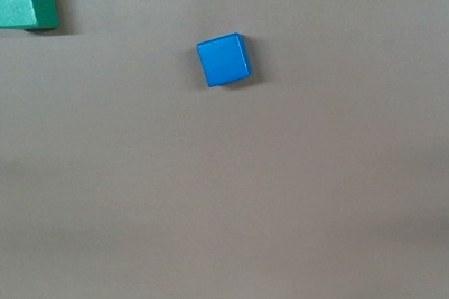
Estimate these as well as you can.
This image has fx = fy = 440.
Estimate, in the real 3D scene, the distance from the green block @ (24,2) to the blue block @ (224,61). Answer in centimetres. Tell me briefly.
22.5 centimetres
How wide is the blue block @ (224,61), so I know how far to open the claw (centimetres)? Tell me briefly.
5.4 centimetres, roughly.
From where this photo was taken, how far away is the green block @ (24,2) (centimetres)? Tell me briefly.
It's about 46.9 centimetres away.
